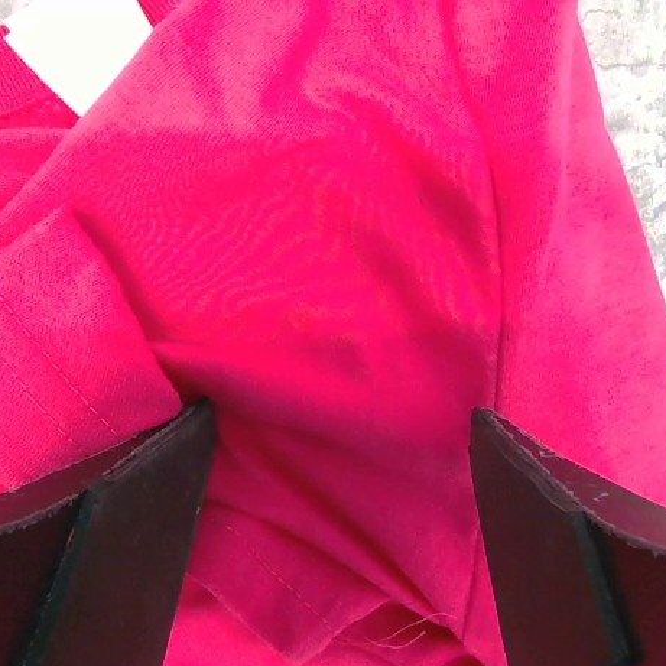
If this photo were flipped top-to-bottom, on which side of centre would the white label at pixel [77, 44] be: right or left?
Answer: Left.
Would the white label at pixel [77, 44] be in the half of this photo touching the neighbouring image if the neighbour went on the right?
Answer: No.
